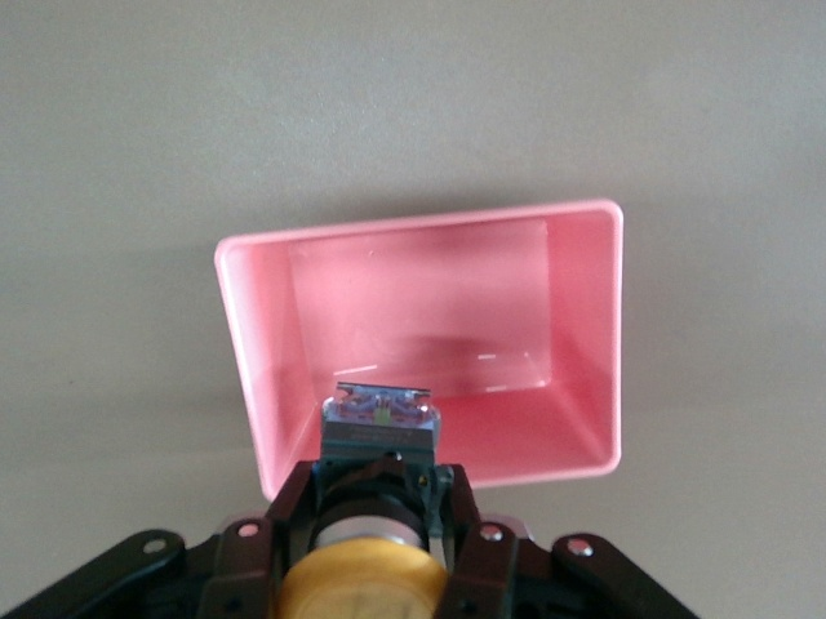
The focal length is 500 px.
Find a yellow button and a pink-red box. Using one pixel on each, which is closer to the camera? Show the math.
Yellow button: pixel (356, 580), depth ~ 9.3 cm
Pink-red box: pixel (247, 335), depth ~ 18.5 cm
Depths: 9.3 < 18.5
Closer to the camera: yellow button
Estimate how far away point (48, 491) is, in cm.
27.4
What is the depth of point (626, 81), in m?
0.231
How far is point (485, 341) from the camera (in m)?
0.258
